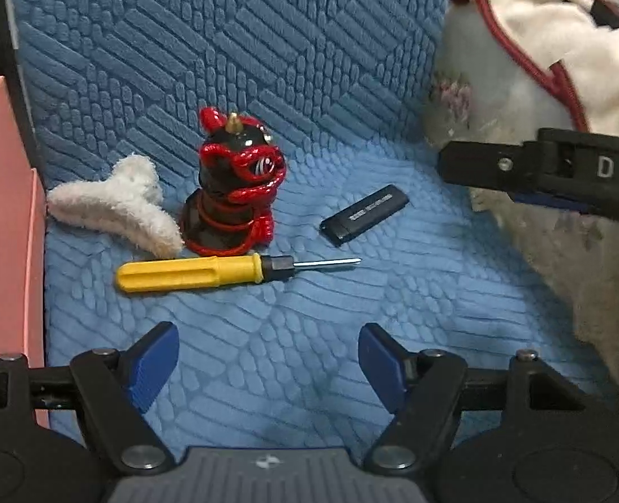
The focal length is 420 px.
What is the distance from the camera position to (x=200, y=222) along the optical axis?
29.2 cm

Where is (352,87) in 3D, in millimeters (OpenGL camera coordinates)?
(40, 144, -357)

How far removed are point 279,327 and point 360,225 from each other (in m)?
0.11

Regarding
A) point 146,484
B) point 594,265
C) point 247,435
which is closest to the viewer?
point 146,484

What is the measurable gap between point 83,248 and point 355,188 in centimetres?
22.6

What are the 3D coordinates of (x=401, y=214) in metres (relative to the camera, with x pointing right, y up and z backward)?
(0.077, 0.030, -0.349)

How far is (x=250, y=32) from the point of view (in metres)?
0.29

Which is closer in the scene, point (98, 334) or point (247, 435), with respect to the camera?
point (247, 435)

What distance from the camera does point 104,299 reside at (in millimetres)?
257

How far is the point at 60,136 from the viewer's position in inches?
10.89

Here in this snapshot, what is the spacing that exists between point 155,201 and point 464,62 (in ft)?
1.00

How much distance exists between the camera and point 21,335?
191 mm

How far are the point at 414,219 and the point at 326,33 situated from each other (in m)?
0.17

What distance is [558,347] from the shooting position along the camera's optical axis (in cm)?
27.3

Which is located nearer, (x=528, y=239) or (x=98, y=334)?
(x=98, y=334)

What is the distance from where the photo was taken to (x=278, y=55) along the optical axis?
0.31m

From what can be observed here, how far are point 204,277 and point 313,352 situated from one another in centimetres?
8.4

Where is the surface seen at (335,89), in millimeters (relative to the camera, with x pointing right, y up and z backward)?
(25, 141, -352)

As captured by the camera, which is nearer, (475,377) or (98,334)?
(475,377)

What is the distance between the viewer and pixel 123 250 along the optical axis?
284 mm

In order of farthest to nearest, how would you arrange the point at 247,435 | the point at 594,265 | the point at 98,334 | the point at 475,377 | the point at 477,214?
the point at 477,214
the point at 594,265
the point at 98,334
the point at 247,435
the point at 475,377

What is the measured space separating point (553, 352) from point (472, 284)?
84mm

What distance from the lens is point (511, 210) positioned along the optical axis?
0.34 metres
